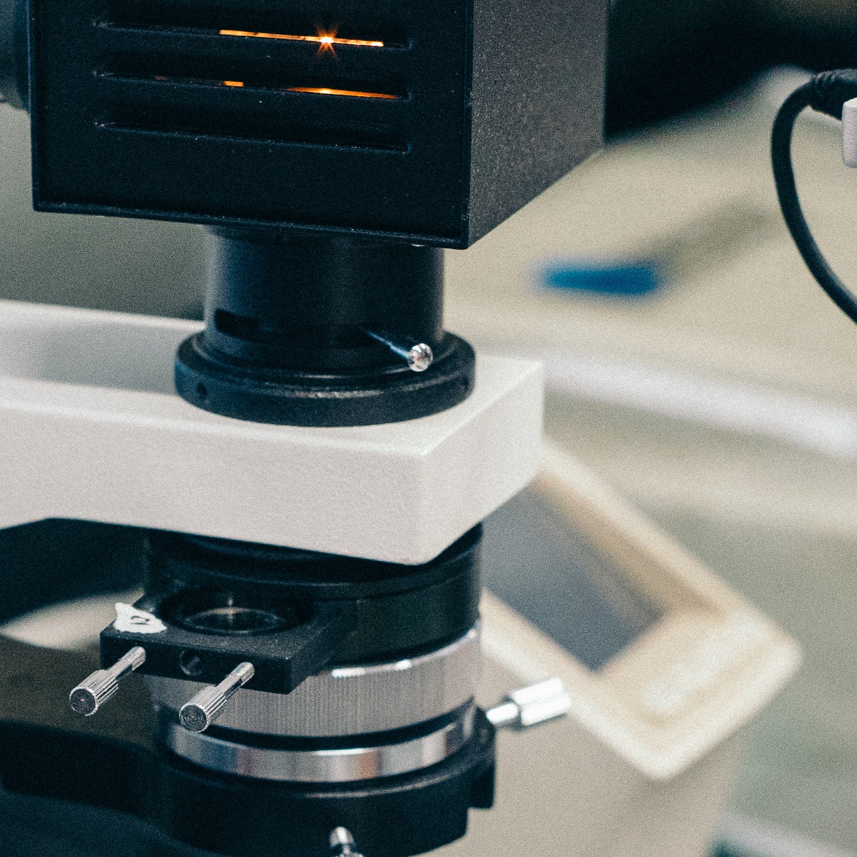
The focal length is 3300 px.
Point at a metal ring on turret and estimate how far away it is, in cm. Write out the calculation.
Pixel: (348, 696)
Edge pixels: (155, 705), (476, 680)
Span in pixels = √((476 − 155)² + (705 − 680)²) = 322 px
Real span ≈ 5.6 cm
Depth = focal length × real span / span in pixels = 3300 × 5.6 / 322 = 57.4 cm
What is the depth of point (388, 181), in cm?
53.7
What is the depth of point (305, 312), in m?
0.567
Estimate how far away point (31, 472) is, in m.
0.591
